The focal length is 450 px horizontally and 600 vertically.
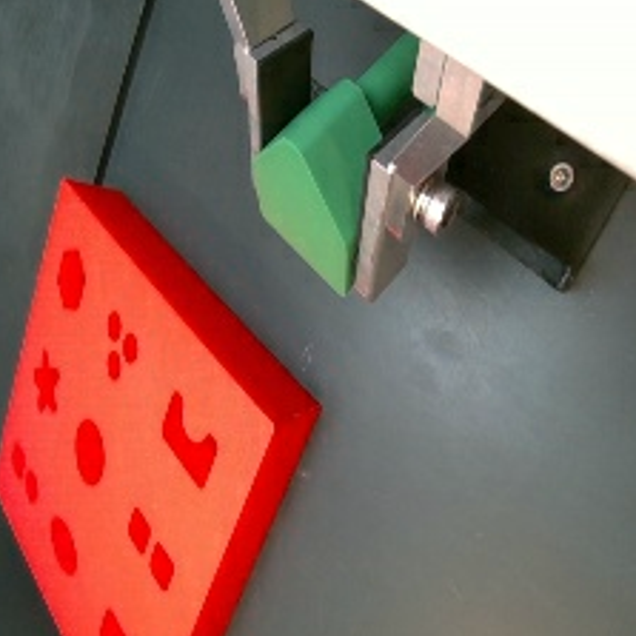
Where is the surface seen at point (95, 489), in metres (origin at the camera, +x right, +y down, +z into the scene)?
(-0.158, 0.091, 0.309)

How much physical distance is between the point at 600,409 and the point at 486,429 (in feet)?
0.161

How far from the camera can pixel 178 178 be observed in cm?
33.1

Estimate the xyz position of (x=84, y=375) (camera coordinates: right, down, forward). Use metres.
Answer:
(-0.168, 0.031, 0.313)

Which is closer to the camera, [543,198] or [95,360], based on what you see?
[543,198]

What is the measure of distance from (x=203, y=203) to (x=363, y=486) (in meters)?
0.182

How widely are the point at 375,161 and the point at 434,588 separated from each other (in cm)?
19.6

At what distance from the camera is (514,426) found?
0.724 ft

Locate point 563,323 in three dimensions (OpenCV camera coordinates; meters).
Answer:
(0.112, 0.002, 0.209)

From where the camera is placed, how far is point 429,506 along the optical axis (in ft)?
0.794

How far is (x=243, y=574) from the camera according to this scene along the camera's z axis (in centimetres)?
29.4

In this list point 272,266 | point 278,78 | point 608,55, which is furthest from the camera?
point 272,266

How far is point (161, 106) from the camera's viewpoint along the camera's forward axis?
13.34 inches

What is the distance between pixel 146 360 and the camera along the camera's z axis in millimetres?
279

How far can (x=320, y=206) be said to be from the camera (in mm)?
130

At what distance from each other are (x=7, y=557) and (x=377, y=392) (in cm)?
40.2

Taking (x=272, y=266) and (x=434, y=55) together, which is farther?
(x=272, y=266)

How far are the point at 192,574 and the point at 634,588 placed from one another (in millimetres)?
222

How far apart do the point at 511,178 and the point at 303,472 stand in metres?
0.172

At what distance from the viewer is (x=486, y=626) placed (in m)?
0.229

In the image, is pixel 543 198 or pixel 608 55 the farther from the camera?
pixel 543 198

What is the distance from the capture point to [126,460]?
291 millimetres

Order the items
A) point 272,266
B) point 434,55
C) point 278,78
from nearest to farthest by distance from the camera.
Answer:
point 434,55 → point 278,78 → point 272,266
